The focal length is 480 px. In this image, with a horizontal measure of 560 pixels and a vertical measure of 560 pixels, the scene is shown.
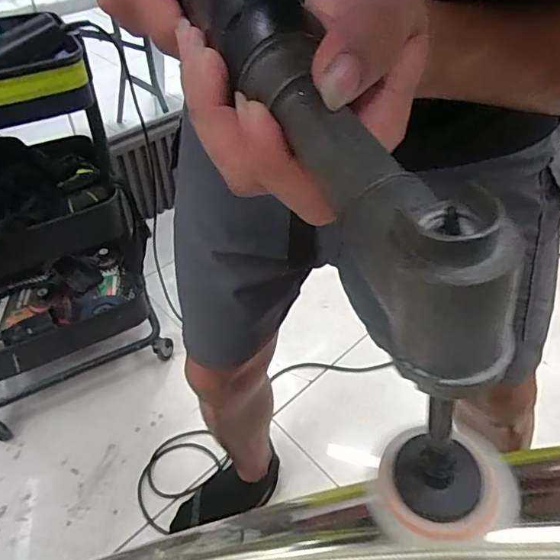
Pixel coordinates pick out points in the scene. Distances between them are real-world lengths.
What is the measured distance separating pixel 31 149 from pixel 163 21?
84.2 centimetres

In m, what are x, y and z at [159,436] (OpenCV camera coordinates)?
(-0.271, 0.347, 1.111)

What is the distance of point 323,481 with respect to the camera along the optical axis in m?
1.066

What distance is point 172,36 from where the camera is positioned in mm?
233

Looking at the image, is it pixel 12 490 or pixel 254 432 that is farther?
pixel 12 490

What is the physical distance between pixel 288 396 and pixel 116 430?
1.326 ft

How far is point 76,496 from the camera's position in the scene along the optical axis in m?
1.026

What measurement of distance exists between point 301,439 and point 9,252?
0.726 m

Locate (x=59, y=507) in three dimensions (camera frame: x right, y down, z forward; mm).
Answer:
(-448, 458, 1007)

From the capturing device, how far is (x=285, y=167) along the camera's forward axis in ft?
0.519

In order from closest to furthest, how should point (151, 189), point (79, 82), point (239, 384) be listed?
point (239, 384) < point (79, 82) < point (151, 189)

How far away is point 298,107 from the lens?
0.503 feet

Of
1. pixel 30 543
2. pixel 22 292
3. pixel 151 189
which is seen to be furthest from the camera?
pixel 151 189

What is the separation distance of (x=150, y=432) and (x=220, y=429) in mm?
400

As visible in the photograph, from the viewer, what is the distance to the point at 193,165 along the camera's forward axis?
0.507m

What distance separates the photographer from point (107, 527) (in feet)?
3.243

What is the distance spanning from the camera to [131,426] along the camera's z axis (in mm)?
1125

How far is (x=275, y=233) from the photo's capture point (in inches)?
20.18

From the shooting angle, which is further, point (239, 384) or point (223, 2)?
point (239, 384)

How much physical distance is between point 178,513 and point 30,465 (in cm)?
36.1

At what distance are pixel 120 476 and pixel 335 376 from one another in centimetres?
53.8

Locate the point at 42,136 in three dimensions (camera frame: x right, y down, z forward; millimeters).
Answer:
(-494, -297, 966)
